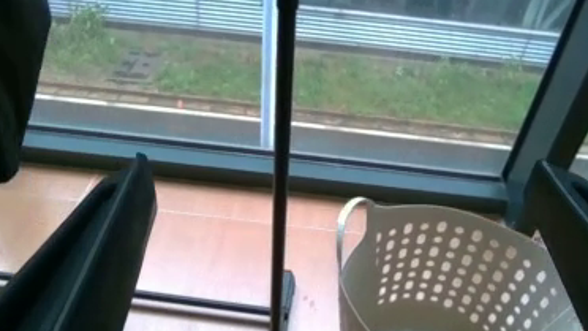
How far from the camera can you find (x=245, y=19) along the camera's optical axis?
4.012 ft

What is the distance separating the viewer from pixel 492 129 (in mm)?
1338

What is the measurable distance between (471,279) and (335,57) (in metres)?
0.620

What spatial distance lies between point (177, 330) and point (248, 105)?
0.598 metres

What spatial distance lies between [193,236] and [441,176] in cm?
67.6

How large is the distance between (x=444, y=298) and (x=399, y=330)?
0.110m

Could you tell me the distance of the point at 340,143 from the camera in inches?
53.95

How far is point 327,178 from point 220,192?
28.8 cm

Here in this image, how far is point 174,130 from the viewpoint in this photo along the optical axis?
1.366 m

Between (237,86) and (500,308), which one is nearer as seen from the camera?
(500,308)

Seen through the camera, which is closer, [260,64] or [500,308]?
[500,308]

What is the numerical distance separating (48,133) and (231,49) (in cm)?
55.1

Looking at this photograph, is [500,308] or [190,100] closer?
[500,308]

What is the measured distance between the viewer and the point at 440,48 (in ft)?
4.095

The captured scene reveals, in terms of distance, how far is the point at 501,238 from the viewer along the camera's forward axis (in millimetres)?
881

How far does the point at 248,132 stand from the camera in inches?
53.46

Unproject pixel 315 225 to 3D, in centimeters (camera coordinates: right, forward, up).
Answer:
(5.5, 127.3, -15.1)

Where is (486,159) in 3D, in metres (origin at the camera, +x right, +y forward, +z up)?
(0.522, 1.378, 0.016)

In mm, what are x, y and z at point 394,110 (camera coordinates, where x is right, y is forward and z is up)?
(260, 1326, 141)

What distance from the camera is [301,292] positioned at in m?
1.080

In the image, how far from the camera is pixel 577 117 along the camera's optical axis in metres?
1.080
